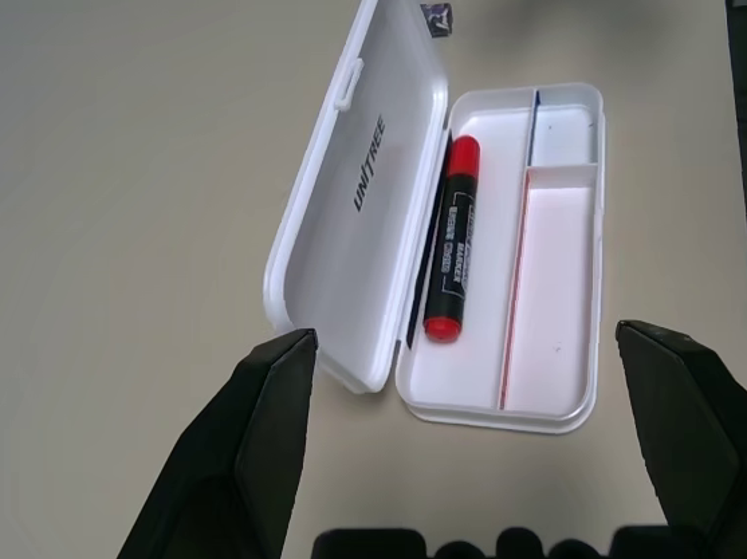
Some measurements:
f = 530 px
Input: Depth-wise, the red marker pen or the case: which comes first? Reply in plain English.
Output: The case is closest.
